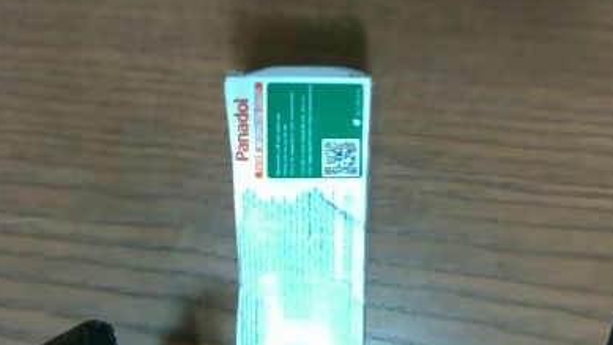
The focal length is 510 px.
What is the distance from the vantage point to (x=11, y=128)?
220 millimetres

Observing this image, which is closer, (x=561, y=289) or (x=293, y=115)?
(x=293, y=115)

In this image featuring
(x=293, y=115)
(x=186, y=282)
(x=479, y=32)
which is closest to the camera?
(x=293, y=115)

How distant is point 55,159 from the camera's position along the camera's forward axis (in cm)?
22.0

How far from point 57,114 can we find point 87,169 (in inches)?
1.00

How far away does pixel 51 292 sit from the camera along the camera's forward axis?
22.8 centimetres

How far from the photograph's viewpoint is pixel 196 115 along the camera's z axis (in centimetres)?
21.4

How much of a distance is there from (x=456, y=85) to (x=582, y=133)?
57mm

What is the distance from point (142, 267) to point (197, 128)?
0.064 meters

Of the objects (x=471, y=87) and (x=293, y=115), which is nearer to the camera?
(x=293, y=115)

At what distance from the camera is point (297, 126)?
182 millimetres

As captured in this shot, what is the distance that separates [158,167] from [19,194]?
59 mm

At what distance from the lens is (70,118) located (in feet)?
0.714

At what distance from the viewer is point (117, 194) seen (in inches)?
8.68

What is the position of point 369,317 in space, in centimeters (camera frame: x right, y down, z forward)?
(2.8, 6.2, 22.0)

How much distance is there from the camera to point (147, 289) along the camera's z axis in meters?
0.225

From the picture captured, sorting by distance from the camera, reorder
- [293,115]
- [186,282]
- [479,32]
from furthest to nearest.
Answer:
[186,282] > [479,32] > [293,115]

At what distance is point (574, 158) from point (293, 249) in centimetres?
12.3

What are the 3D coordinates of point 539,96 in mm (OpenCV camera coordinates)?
(97, -31, 204)

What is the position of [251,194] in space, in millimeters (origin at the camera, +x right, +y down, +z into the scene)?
(-19, 8, 184)

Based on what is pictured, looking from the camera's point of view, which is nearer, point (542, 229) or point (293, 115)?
point (293, 115)

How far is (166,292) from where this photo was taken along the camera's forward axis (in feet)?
0.736

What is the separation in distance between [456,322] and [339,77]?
0.387ft
